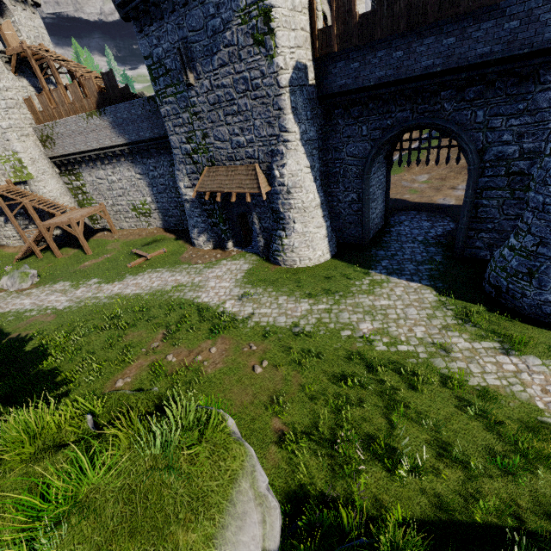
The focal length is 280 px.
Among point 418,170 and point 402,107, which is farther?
point 418,170

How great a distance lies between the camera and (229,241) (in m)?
20.0

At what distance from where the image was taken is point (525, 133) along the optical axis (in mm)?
11023

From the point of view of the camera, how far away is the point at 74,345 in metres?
13.3

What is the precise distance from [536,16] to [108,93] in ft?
81.9

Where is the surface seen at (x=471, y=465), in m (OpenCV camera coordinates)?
(4.72, 4.58, 6.64)

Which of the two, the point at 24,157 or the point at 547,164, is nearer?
the point at 547,164

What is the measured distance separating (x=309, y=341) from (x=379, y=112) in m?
11.6

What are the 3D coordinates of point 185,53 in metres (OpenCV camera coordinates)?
(-4.69, -11.55, 14.36)

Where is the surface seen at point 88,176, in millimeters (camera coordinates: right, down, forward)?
(-17704, -9320, 26047)

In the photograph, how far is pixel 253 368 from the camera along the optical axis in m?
10.3

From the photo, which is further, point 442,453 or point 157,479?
point 442,453

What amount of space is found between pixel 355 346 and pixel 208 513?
772 cm

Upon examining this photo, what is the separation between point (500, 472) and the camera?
21.1 ft

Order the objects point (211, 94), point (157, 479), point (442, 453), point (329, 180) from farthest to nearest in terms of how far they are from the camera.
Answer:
point (329, 180), point (211, 94), point (442, 453), point (157, 479)

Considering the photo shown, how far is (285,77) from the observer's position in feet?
40.3

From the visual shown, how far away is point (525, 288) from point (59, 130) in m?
33.5

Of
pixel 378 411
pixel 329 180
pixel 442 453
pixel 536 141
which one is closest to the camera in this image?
pixel 442 453

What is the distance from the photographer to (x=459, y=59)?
10742mm

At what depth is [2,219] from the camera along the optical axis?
27328 mm

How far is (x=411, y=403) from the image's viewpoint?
26.9ft

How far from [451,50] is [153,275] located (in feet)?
63.0

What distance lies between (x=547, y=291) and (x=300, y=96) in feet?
42.1
